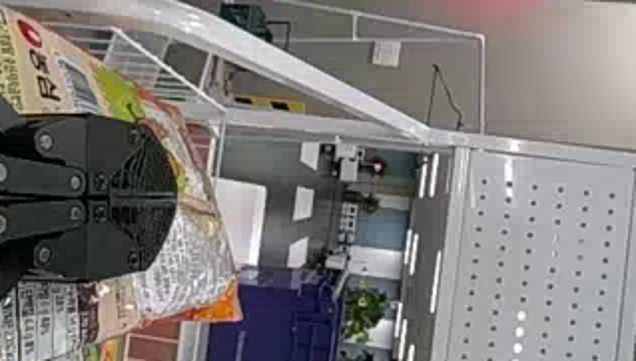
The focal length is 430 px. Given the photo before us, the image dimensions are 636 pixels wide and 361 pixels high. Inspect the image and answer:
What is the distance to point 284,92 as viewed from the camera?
7.141 ft

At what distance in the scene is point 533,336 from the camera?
0.415 meters

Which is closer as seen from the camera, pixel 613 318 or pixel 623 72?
pixel 613 318

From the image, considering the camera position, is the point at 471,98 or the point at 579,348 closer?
the point at 579,348

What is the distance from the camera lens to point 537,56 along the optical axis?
6.662 ft

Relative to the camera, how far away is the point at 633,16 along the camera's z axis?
1.988 metres

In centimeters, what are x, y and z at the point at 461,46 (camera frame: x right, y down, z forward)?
(67.6, -62.8, 205.0)

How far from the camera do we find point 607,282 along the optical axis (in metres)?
0.414

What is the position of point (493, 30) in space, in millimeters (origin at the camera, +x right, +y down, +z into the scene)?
(835, -711, 2070)

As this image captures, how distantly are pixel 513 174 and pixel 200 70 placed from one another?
1.991 m

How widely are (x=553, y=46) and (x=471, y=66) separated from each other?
0.395 m

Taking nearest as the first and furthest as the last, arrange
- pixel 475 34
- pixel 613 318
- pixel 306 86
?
pixel 306 86 < pixel 613 318 < pixel 475 34

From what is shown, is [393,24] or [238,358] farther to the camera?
[393,24]

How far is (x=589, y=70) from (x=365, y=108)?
2.093m

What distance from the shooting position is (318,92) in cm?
30.6

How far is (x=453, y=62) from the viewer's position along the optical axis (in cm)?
204.9

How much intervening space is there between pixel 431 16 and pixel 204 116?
192.4cm

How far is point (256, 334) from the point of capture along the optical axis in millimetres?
1082

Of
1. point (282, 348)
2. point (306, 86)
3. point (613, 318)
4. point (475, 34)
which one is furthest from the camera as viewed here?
point (475, 34)

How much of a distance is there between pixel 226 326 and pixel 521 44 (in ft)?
6.011

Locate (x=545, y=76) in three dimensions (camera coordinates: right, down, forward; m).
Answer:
(1.061, -0.483, 2.018)

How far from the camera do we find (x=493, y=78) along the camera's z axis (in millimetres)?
2052

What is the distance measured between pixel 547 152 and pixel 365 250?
33.522 ft
